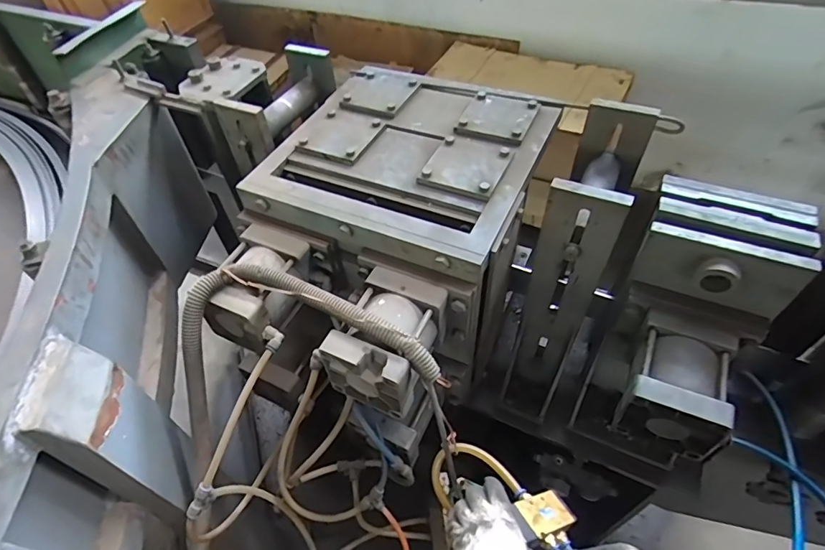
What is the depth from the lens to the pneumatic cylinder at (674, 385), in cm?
77.1
